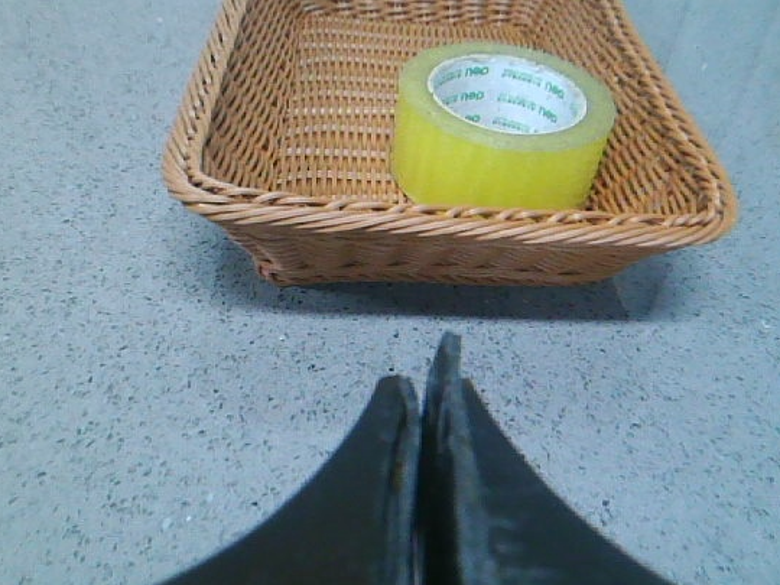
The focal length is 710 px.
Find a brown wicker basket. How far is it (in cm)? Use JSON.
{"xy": [278, 153], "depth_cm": 38.9}
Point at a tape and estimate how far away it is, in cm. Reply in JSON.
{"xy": [519, 146], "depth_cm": 31.5}
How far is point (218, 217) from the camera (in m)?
0.262
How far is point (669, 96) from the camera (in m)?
0.369
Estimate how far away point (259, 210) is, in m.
0.262
